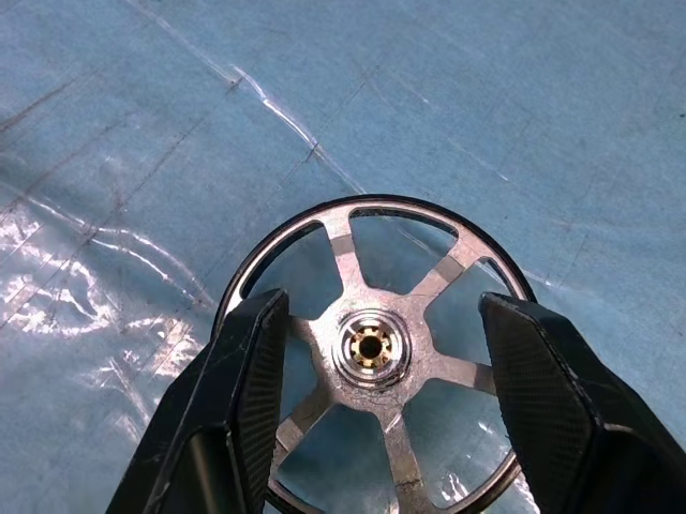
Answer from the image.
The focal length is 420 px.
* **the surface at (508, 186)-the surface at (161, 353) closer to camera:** The surface at (161, 353).
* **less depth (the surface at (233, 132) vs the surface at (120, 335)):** The surface at (120, 335).
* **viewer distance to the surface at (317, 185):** 6 in.
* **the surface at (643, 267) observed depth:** 6 in.
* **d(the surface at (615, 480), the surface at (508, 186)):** 4 in.
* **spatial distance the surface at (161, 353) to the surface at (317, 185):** 3 in.
